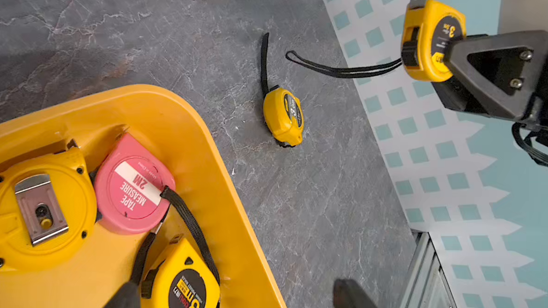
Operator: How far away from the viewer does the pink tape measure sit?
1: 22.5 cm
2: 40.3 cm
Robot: 1
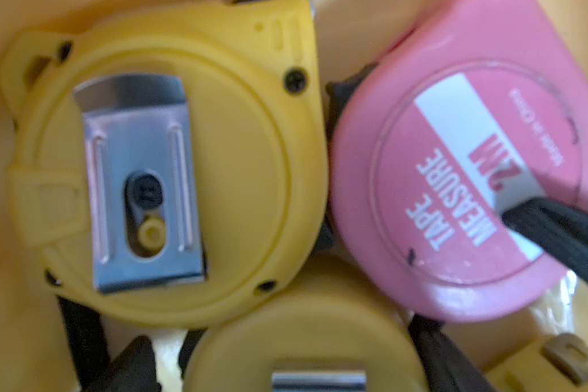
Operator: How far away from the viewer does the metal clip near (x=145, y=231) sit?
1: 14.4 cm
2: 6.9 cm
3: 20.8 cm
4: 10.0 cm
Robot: 2
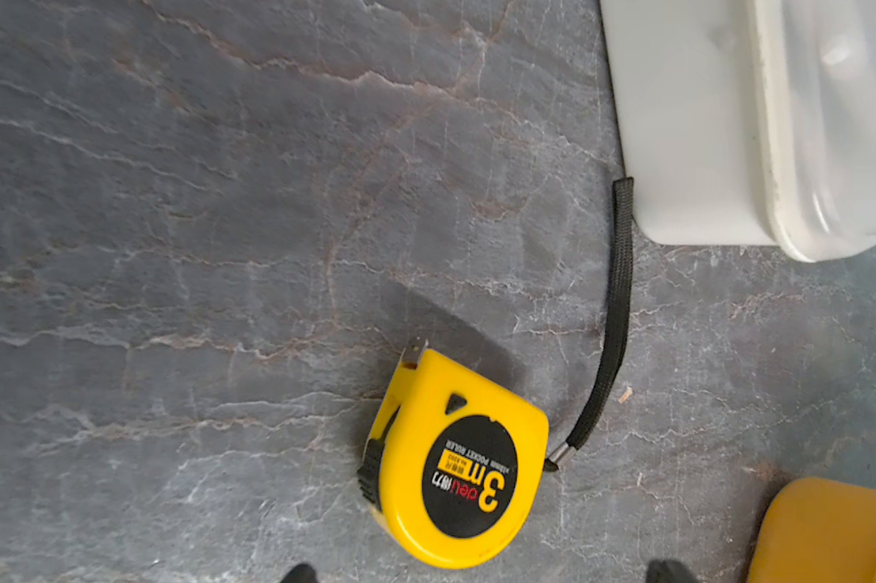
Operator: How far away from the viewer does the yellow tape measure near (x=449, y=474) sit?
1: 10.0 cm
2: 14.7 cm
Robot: 2
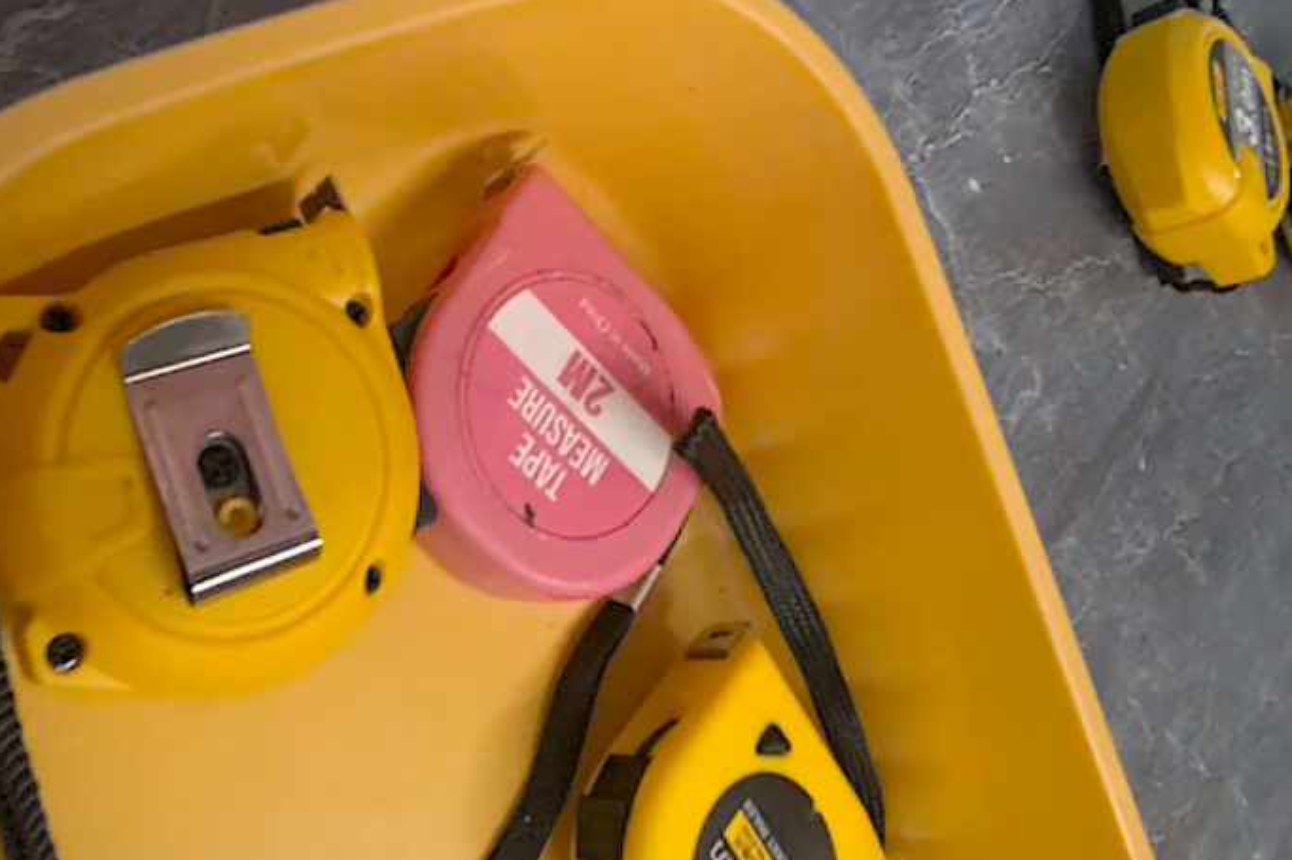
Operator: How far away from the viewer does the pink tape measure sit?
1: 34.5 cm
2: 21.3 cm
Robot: 2
